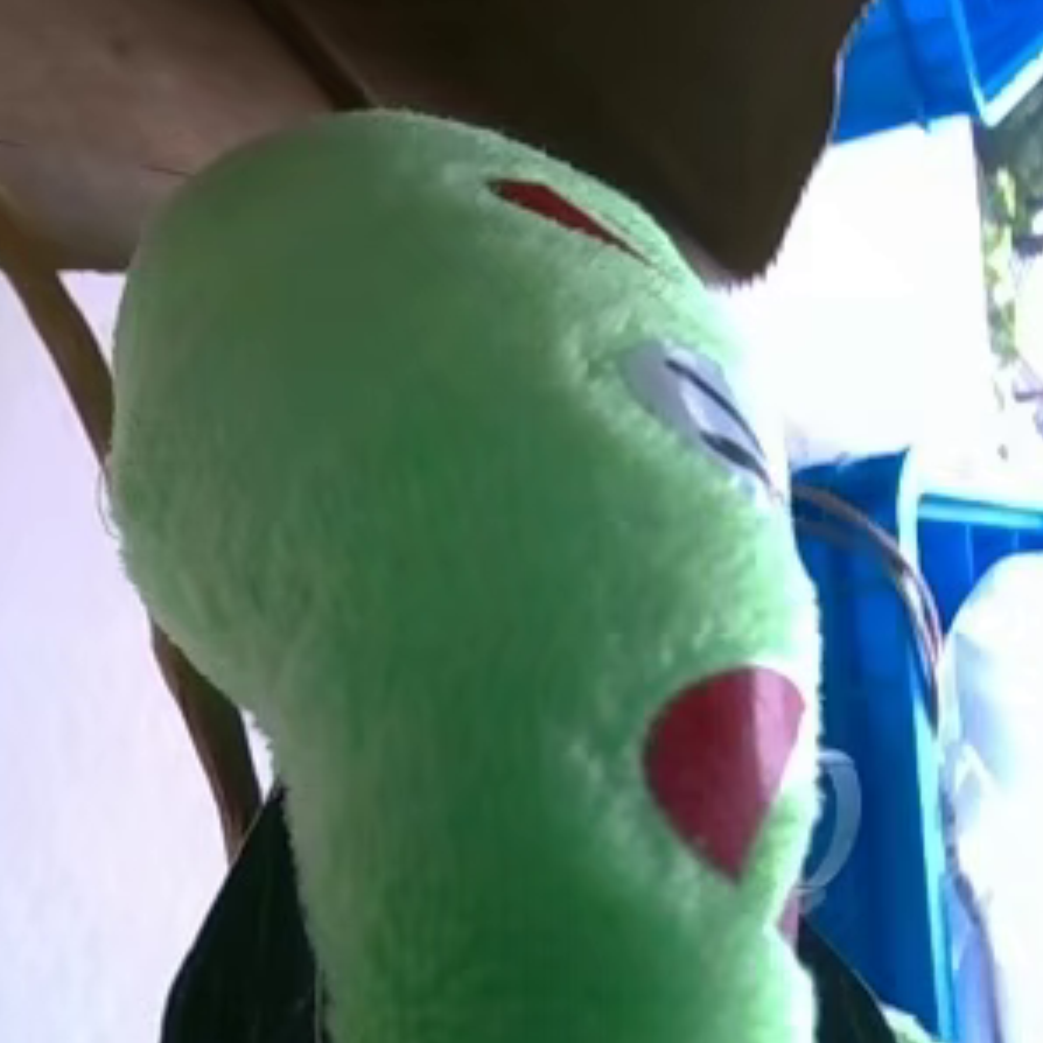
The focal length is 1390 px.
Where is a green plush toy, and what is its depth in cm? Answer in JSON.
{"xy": [446, 470], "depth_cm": 6.2}
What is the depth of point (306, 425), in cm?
6.8
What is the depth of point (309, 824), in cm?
6.4
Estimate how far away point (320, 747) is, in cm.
6.4
